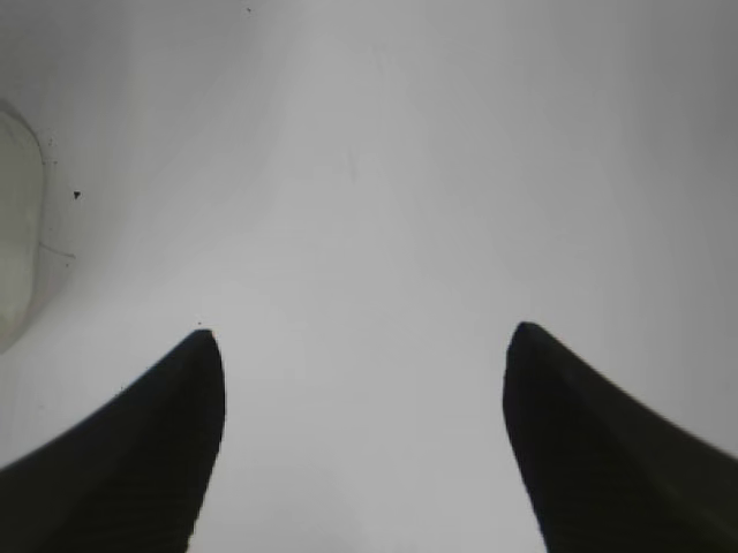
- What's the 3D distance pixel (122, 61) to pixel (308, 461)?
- 22.2 centimetres
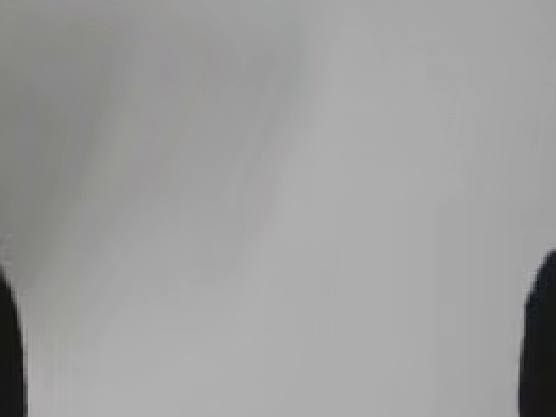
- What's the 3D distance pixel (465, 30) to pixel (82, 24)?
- 17.3 centimetres
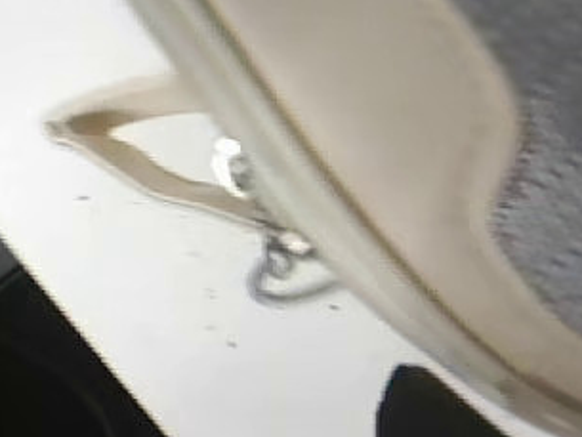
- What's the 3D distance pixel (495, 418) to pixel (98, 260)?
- 12.5 centimetres
